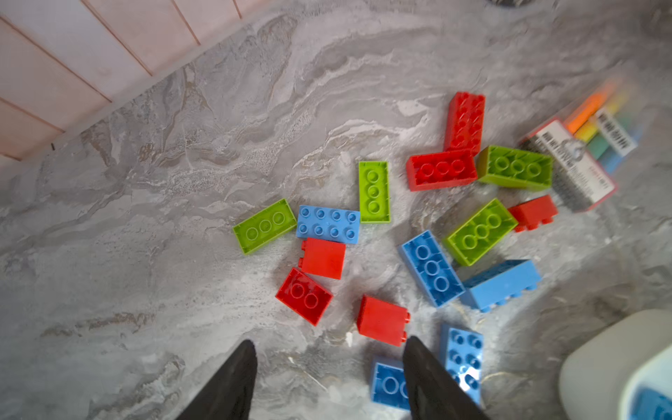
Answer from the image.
Which appears later when sweeping across the photo from left to right, the green brick at x=274, y=221 or the blue lego at x=423, y=256?
the blue lego
As the wrist camera sees it, which direction, left or right, takes the gripper away from contact with the green brick at x=274, y=221?
right
